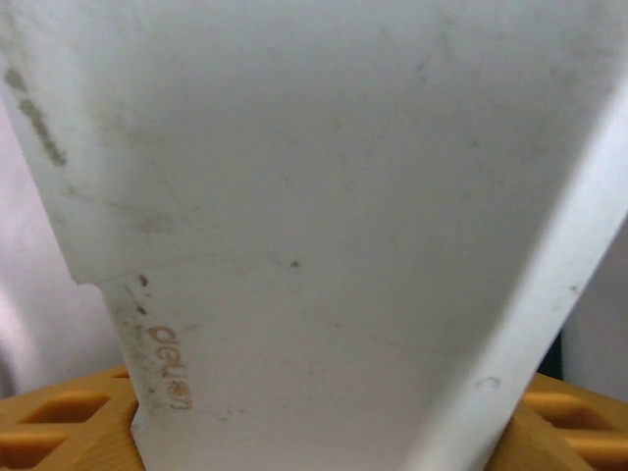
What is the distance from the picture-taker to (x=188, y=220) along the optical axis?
0.049 meters

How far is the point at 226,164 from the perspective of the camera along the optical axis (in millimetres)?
47

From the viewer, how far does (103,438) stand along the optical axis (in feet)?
0.190

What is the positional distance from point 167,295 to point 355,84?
3.8 centimetres

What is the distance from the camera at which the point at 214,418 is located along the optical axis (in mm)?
63

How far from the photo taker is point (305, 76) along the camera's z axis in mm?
42

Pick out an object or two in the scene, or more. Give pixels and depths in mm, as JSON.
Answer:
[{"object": "pencil case", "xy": [324, 196], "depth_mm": 48}]

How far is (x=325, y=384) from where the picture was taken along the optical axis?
60mm

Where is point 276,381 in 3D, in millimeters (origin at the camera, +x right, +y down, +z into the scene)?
(-6, 23, 60)

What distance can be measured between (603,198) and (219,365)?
57mm

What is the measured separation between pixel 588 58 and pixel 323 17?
2.8 centimetres

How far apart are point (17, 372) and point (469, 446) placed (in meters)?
0.144

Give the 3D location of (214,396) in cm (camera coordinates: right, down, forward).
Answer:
(-1.6, 2.6, 6.1)

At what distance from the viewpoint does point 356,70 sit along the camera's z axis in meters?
0.042

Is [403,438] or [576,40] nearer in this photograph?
[576,40]

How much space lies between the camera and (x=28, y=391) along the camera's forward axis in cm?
13.2
